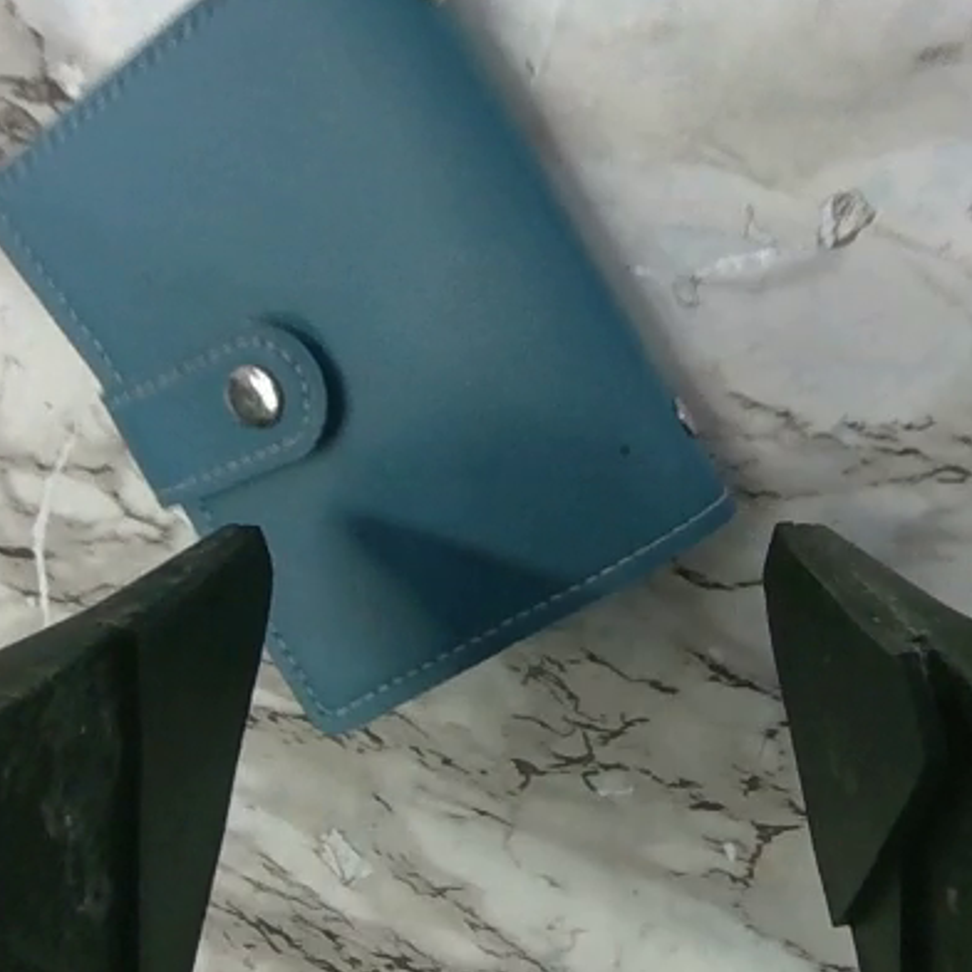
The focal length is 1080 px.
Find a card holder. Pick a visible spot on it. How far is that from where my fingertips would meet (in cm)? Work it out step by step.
Where the fingertips would meet: at (519, 544), depth ≈ 14.9 cm
Card holder: at (340, 306), depth ≈ 15.5 cm
Forward = object depth - fingertip depth = 15.5 - 14.9 = 0.6 cm
Right of the fingertips ≈ -2.6 cm
Down from the fingertips ≈ -3.4 cm
Straight-line distance = √(forward² + right² + down²) = √(0.6² + (-2.6)² + (-3.4)²) = 4.3 cm
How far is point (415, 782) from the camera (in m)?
0.193
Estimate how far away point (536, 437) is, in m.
0.155
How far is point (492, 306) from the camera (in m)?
0.152
